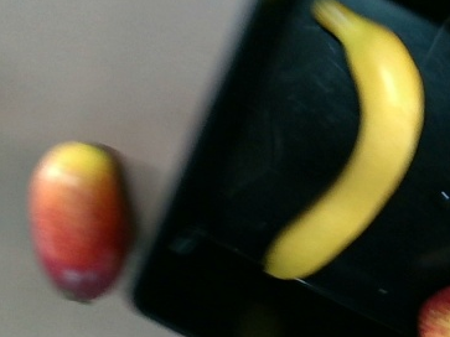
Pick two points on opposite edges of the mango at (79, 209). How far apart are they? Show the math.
Real size ≈ 11.5 cm
Edges: (64, 142), (99, 296)
Size in pixels = sqrt((99 - 64)^2 + (296 - 142)^2) = 158 px
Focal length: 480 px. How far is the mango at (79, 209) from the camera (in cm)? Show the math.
Depth = focal length * real size / size in pixels = 480 * 11.5 / 158 = 34.9 cm
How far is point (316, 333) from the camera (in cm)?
32.6
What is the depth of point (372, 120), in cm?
29.4
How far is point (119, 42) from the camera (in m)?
0.34
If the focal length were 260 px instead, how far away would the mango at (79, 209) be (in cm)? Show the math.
Depth = focal length * real size / size in pixels = 260 * 11.5 / 158 = 18.9 cm
